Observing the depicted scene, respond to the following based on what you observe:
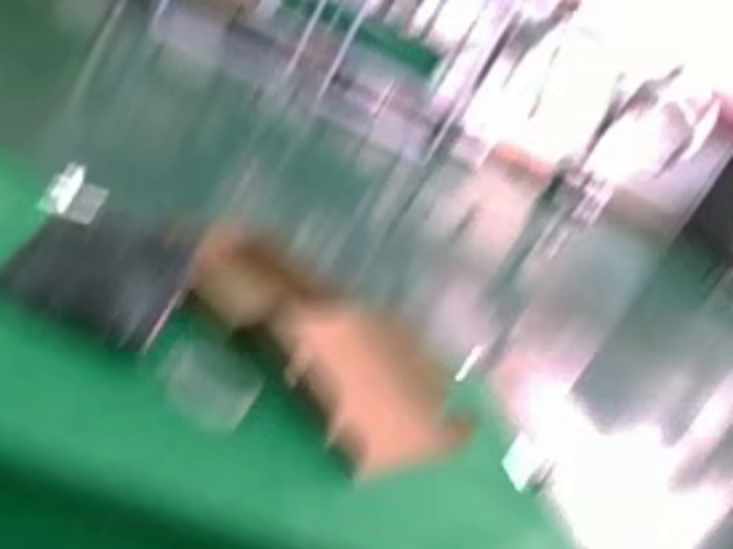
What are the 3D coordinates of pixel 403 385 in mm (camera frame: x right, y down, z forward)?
(45, 138, 1300)

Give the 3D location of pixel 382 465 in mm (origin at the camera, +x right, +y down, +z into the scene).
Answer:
(16, 204, 1116)

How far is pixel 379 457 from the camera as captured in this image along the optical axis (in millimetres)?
1114

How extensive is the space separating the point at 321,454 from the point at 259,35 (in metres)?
6.687

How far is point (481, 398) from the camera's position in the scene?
4.727ft

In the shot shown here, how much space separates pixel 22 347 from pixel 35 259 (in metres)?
0.162

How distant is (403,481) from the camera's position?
44.22 inches

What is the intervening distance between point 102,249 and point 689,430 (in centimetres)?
432.3

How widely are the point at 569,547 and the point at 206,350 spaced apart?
46.3 centimetres

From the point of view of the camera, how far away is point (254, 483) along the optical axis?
958 mm

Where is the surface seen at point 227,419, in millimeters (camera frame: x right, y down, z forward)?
(-138, 144, 1030)

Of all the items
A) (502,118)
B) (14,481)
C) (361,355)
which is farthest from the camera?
(502,118)

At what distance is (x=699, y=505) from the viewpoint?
418.8 cm

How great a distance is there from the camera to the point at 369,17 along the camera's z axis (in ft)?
24.576

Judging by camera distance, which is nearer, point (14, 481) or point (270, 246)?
point (14, 481)

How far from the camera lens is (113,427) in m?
0.914

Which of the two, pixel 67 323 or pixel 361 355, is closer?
pixel 67 323

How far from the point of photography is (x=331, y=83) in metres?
7.610

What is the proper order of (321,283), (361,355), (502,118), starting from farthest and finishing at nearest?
(502,118), (321,283), (361,355)

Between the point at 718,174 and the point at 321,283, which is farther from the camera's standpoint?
the point at 718,174

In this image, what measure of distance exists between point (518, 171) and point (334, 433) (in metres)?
7.024

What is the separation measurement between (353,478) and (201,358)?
20.4 centimetres

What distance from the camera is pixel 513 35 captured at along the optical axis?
766.1 cm
